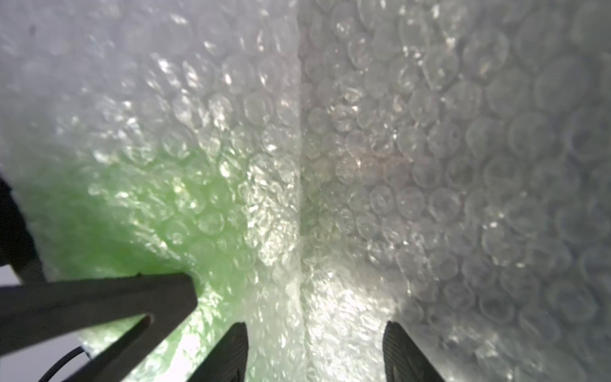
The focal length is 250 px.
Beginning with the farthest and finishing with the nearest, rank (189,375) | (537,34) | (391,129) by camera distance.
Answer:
(189,375)
(391,129)
(537,34)

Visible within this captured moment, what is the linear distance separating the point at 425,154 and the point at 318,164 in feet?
0.13

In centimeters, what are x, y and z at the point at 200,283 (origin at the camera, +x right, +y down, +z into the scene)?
(-4.7, 3.9, 11.3)

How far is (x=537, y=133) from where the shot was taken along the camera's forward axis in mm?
61

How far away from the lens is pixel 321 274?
109mm

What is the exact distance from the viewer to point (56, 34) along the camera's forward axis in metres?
0.07

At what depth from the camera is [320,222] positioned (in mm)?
105

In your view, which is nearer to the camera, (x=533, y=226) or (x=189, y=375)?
(x=533, y=226)

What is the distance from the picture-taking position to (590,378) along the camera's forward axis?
64 millimetres

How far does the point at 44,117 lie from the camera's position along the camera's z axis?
0.08 m

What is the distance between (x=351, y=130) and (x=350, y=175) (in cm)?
1.5

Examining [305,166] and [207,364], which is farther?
[305,166]

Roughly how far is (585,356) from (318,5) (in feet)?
0.40

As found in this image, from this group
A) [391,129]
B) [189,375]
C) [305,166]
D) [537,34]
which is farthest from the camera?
[189,375]

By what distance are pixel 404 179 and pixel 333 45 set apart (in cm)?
4.7

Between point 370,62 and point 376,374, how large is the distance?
4.56 inches

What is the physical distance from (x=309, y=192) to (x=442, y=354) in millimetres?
75

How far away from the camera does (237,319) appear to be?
117 millimetres

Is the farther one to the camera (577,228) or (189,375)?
(189,375)

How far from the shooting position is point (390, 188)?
0.282 feet

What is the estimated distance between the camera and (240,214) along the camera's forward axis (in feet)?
0.36

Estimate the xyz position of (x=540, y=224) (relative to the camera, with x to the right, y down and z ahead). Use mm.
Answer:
(63, 8, 64)

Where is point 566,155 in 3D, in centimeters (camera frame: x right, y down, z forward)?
(6.3, -0.8, 5.8)
